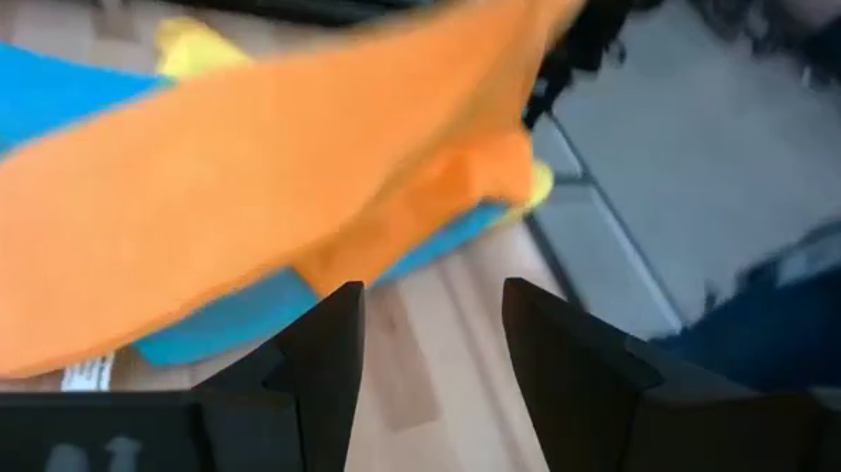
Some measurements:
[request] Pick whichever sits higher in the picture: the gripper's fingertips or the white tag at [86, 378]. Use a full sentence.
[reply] In the picture, the gripper's fingertips appear higher than the white tag at [86, 378].
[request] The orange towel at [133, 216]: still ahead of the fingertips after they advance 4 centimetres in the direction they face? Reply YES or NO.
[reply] YES.
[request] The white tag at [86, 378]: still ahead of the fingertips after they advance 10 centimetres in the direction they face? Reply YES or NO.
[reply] NO.
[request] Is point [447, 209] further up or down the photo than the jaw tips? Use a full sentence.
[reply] Point [447, 209] is further up in the photo.
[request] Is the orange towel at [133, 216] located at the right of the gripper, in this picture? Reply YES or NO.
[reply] NO.
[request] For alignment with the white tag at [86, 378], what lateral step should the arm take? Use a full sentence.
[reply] The arm's lateral step to align the jaws with the white tag at [86, 378] is 14.7 centimetres left.
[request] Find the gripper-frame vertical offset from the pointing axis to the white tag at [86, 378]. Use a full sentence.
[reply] The gripper's vertical error to the white tag at [86, 378], expressed in its own frame, is 8.2 centimetres down.
